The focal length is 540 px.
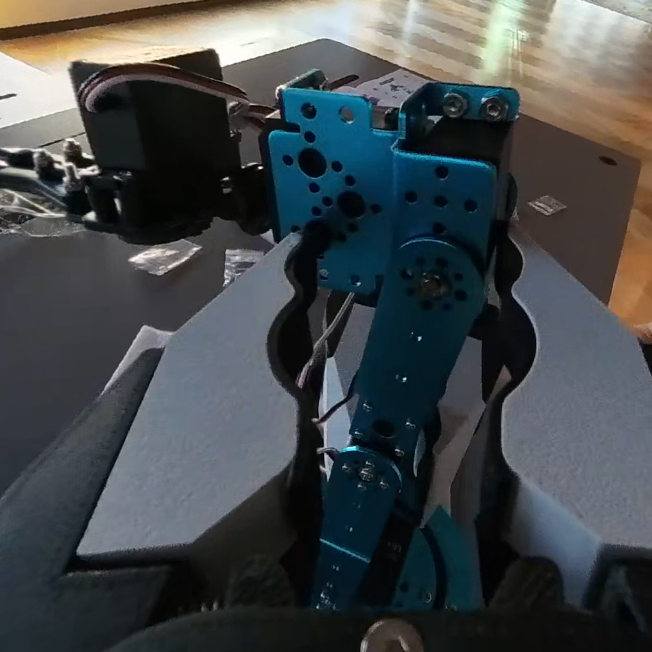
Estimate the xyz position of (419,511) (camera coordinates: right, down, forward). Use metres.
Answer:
(0.038, 0.068, 0.206)

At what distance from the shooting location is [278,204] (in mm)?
146

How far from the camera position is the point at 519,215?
29.42 inches

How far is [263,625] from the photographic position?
2.23 inches

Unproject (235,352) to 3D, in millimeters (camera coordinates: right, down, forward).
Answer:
(-14, 4, 96)

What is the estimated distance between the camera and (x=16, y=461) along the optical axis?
1.358ft

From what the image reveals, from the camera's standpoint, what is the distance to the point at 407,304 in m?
0.142

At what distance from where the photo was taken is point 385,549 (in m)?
0.215

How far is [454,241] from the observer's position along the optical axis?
12.8cm

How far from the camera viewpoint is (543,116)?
13.287ft

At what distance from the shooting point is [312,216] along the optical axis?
144mm

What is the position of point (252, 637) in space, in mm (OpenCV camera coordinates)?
(-6, 29, 56)
